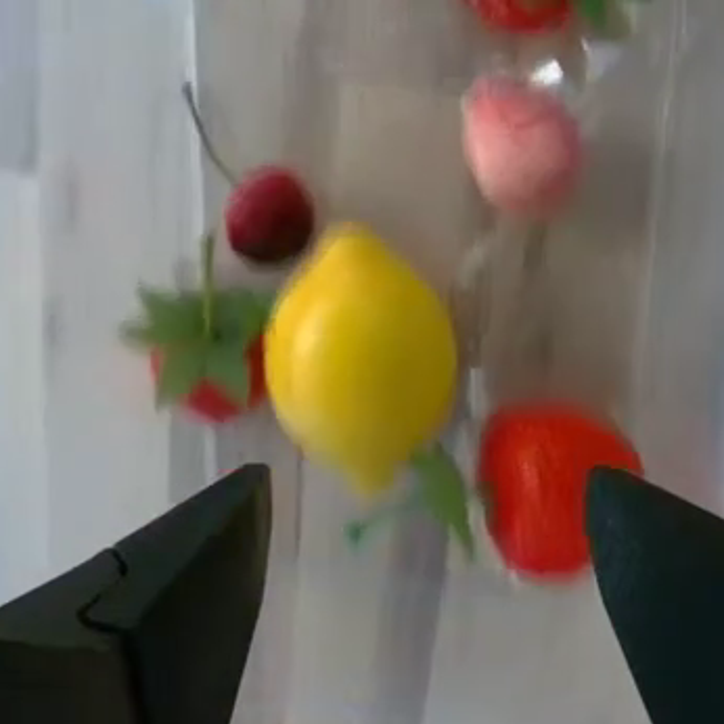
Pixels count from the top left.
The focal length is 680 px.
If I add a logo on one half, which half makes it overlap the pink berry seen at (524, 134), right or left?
right

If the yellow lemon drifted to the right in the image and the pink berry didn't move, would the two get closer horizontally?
yes

